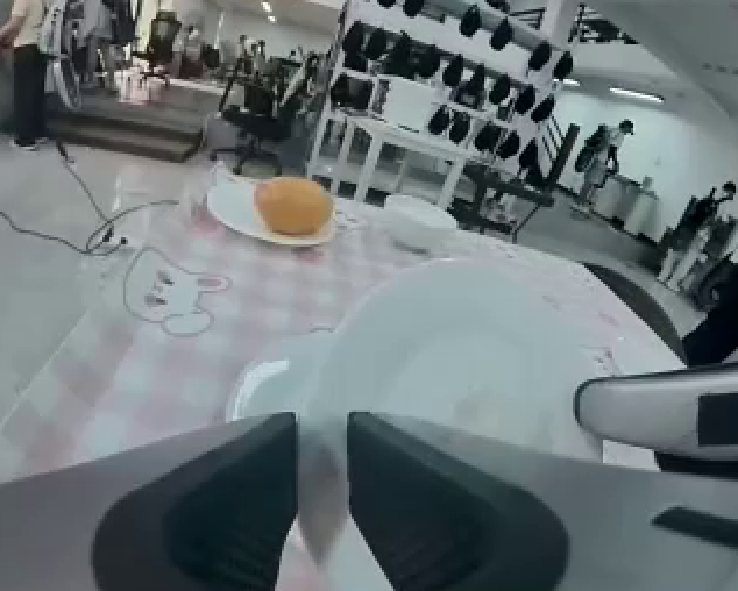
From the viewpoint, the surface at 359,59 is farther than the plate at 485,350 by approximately 218 cm.
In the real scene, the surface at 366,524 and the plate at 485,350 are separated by 8 cm, point to point.
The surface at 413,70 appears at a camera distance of 246 cm.
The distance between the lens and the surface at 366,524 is 10 cm.
